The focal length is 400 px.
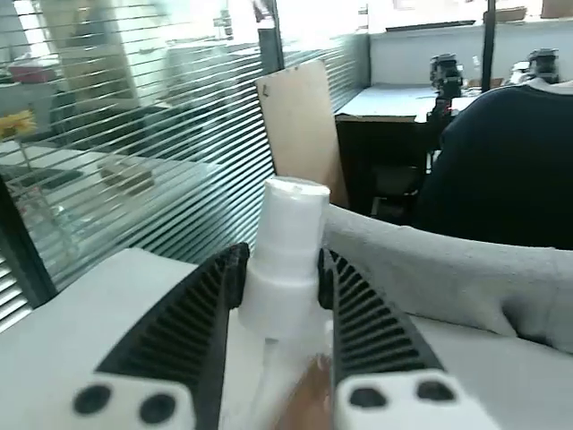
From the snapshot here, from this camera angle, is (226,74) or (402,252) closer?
(402,252)

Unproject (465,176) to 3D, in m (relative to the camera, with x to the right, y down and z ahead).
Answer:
(0.382, -0.088, 0.906)

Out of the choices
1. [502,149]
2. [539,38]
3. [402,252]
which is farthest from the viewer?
[539,38]

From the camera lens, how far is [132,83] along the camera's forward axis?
1.013 metres

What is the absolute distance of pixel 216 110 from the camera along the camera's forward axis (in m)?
1.279

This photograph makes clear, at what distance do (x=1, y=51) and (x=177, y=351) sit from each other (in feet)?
2.946

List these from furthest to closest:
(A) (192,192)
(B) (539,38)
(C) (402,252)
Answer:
(B) (539,38), (A) (192,192), (C) (402,252)

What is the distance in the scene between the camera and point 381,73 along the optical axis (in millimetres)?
2593

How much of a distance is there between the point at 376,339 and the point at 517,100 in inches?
35.88

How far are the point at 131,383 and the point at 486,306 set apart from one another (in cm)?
62.2

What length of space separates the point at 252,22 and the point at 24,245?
3.331 ft

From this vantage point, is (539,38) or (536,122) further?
(539,38)

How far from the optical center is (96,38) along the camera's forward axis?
921 millimetres

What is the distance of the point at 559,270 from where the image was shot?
508 millimetres

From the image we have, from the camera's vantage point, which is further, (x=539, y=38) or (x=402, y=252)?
(x=539, y=38)

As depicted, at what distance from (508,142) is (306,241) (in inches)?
33.93

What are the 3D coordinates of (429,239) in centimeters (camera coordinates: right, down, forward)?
(19.8, 3.6, 59.4)

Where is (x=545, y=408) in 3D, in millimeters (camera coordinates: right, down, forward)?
(333, 255, 533)

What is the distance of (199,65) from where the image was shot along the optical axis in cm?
120.5

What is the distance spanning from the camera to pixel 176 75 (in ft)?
3.727

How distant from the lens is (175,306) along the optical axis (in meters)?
0.103

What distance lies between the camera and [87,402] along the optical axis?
0.236ft

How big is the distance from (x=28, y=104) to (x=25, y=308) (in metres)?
0.411
